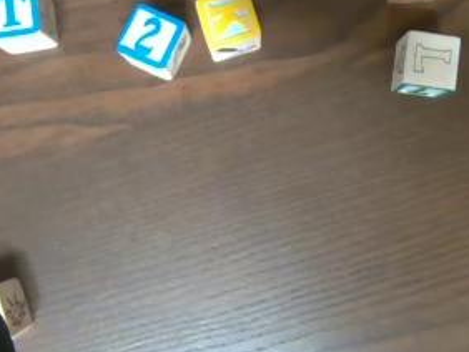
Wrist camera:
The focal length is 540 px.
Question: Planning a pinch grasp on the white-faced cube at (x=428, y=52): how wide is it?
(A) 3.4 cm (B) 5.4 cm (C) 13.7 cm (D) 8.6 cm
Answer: A

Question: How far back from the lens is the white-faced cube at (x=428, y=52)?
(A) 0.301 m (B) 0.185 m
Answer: A

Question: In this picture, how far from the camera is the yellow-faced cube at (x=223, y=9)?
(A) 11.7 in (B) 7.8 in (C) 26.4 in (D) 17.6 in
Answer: A

